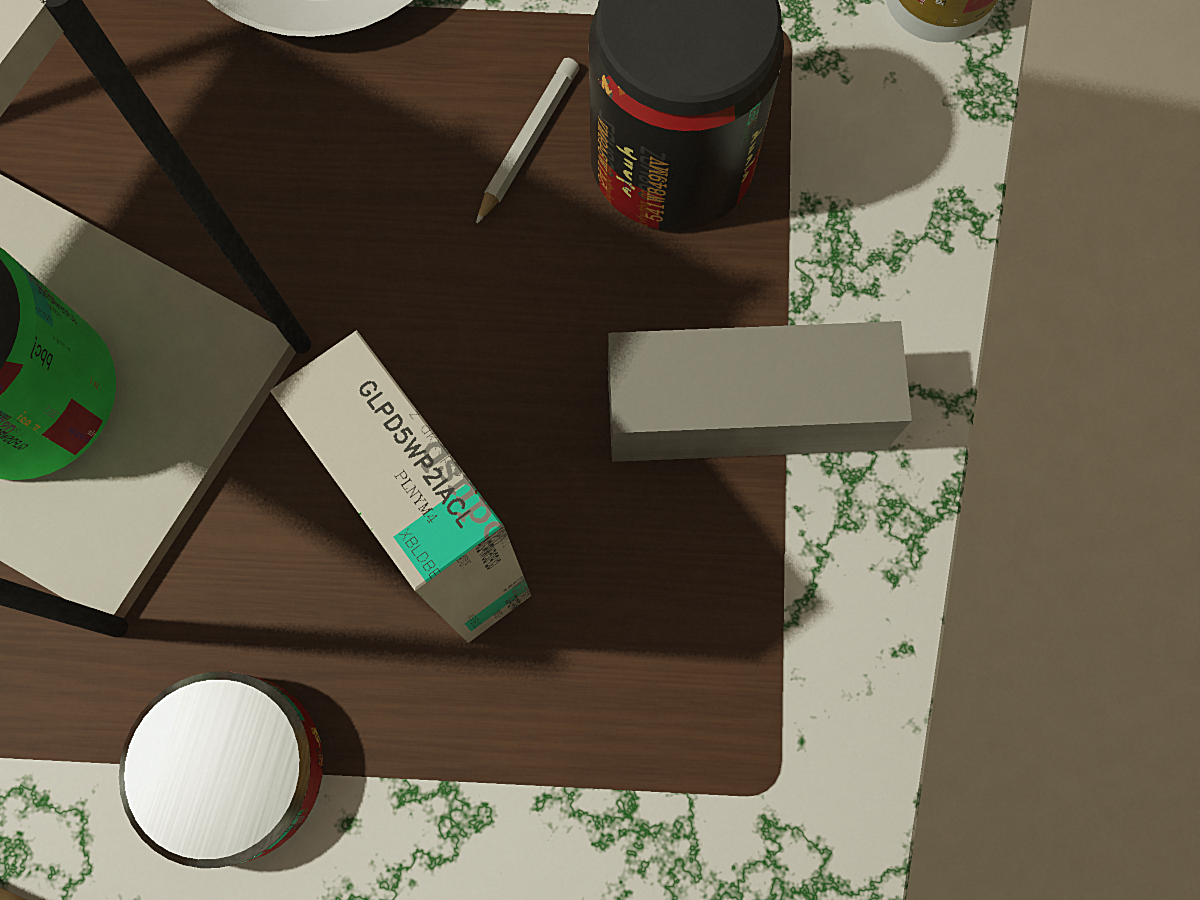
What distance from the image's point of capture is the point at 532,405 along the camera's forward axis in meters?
0.639

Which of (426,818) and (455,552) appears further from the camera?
(426,818)

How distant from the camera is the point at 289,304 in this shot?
65.3 centimetres

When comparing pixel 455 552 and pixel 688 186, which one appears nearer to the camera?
pixel 455 552

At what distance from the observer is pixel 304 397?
17.78 inches

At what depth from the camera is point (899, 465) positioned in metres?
0.632

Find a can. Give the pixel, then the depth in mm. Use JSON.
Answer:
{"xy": [220, 769], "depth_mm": 562}

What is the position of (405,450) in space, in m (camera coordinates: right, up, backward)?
(-0.068, 0.000, -0.447)

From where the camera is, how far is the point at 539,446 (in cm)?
63.4

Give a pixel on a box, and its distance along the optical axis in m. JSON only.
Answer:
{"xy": [405, 486], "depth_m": 0.444}

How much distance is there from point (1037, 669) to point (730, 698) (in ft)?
2.916

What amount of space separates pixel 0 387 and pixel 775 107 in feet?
1.331

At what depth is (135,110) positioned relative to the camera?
0.410 metres

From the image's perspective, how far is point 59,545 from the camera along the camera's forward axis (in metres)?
0.609

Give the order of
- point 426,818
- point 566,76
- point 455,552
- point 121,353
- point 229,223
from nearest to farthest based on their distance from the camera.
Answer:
point 455,552
point 229,223
point 426,818
point 121,353
point 566,76

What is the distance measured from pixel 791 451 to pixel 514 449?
0.137 metres

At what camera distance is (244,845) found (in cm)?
55.4

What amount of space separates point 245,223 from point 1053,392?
1063mm

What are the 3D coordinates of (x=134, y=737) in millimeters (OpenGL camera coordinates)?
(-206, -128, -565)
